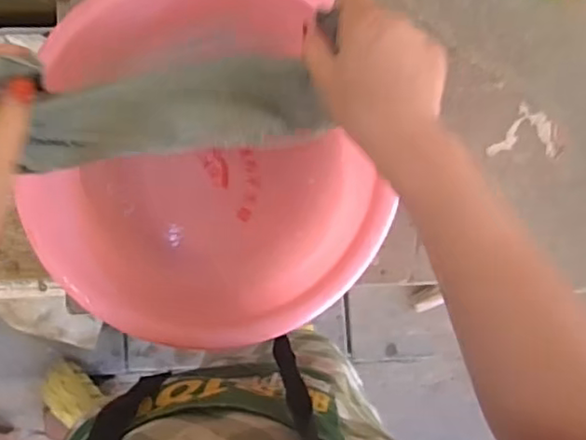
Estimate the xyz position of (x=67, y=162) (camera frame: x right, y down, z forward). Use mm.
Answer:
(-162, -41, 436)

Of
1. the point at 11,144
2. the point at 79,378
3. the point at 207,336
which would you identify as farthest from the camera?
the point at 79,378

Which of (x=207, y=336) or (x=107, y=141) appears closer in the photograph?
(x=107, y=141)

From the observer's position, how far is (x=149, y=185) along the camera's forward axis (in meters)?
0.653

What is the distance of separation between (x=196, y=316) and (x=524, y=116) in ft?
1.313

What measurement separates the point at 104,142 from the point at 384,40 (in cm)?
21.0

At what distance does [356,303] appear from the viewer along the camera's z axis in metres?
1.435

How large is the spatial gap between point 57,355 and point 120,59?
1.075 m

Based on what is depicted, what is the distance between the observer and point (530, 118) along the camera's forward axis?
670 millimetres

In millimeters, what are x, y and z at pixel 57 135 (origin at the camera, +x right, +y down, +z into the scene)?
(-165, -59, 424)

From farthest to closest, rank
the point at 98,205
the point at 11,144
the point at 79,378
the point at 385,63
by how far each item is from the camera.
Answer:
the point at 79,378, the point at 98,205, the point at 385,63, the point at 11,144

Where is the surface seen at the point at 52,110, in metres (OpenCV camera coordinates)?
(-0.166, -0.076, 0.417)

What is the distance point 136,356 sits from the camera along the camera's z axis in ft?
4.618

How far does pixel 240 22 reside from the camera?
572 millimetres

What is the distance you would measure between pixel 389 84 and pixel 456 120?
29.3 cm

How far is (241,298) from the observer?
1.954 ft

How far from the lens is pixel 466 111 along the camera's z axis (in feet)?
2.208

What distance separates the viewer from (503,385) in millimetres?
374

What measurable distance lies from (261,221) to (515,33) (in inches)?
13.32

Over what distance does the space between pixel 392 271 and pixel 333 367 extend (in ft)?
0.388

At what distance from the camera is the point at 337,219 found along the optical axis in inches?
25.04

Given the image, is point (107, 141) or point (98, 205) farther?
point (98, 205)
